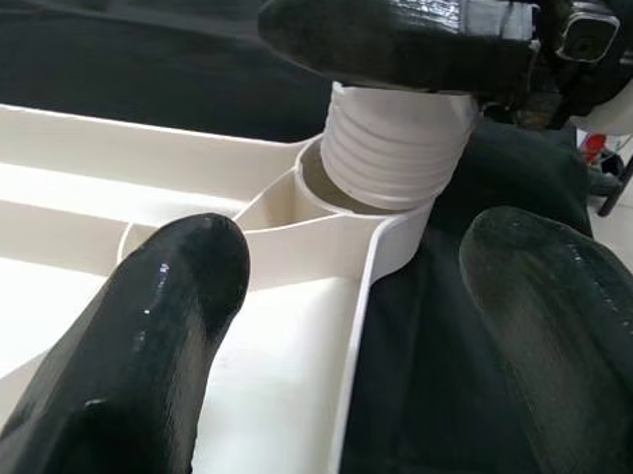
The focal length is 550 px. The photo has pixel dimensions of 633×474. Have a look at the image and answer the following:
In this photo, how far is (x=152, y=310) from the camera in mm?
66

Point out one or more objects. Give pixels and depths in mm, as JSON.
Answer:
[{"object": "socket", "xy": [341, 189], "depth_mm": 198}]

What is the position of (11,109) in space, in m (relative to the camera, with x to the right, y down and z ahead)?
(-0.133, -0.055, 0.228)

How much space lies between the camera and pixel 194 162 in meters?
0.229

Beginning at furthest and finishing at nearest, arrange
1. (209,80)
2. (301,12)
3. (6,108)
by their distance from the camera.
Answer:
(209,80) > (6,108) > (301,12)

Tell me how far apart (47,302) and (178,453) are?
0.158 meters

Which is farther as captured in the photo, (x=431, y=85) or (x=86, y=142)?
(x=86, y=142)

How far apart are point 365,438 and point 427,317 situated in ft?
0.185

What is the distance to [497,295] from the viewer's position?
0.296 feet

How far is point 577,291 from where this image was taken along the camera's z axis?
0.229ft

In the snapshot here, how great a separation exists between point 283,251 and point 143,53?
224mm

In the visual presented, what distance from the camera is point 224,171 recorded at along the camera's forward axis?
229mm

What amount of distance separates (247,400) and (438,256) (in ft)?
0.351

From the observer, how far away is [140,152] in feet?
0.755

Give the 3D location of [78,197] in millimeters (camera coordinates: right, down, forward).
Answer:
(-102, -17, 227)

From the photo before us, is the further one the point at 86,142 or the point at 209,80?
the point at 209,80

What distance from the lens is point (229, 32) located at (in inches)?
14.79

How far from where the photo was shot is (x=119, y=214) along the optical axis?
221mm
